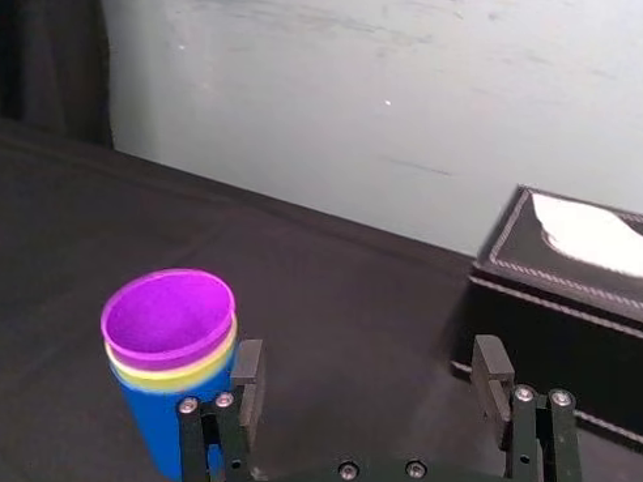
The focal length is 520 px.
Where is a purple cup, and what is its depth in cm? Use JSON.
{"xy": [169, 316], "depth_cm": 28.4}
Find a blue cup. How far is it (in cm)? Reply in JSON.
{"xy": [154, 408], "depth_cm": 24.8}
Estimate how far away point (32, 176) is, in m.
0.604
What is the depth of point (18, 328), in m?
0.386
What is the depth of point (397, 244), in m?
0.498
